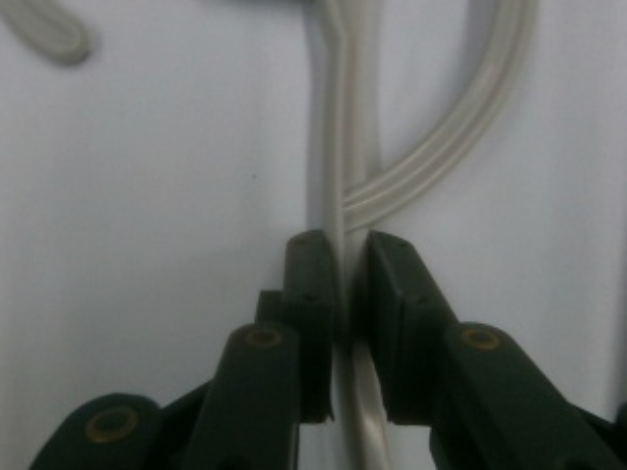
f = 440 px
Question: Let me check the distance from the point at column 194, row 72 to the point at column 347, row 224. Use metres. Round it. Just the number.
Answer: 0.06

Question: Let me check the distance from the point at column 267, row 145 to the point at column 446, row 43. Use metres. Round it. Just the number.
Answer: 0.05

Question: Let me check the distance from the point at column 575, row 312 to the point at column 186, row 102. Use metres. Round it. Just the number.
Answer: 0.11

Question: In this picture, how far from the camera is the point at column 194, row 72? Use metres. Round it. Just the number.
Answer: 0.11

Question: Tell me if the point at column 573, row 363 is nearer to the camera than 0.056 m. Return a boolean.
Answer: False

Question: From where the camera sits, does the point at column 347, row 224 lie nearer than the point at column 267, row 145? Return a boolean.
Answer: True

